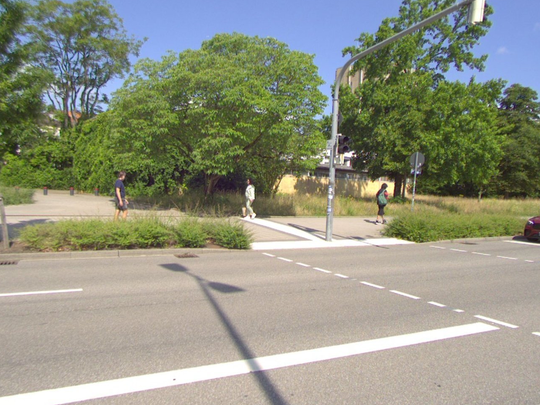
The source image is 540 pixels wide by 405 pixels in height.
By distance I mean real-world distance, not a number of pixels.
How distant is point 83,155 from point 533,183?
40.0 m

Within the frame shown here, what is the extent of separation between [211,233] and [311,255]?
107 inches

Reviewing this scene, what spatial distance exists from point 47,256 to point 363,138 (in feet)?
78.9

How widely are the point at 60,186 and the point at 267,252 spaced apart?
33049 mm

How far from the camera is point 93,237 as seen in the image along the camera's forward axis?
30.5 ft

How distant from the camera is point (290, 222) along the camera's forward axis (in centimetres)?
1675

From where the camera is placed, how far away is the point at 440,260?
10.4 meters

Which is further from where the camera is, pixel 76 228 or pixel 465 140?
pixel 465 140

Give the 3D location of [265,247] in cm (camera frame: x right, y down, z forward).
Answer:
(-14, 116, 1122)

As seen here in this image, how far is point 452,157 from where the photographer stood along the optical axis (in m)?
26.0

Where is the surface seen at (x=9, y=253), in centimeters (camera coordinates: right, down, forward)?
(-530, 101, 805)

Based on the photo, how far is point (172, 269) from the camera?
306 inches

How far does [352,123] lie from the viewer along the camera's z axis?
29.6 metres

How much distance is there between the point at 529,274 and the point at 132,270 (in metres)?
7.76

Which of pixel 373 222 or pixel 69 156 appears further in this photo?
pixel 69 156

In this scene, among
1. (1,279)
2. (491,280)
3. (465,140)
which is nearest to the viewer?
(1,279)

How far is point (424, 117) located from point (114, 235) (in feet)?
74.2

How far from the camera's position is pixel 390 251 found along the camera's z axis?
11.7 m

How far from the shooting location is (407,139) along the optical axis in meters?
26.4

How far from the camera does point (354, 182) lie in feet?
136

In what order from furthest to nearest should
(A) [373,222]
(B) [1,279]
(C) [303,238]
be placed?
(A) [373,222] > (C) [303,238] > (B) [1,279]

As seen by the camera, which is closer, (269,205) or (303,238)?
(303,238)

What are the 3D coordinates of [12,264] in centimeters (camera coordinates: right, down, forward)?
(-496, 116, 764)
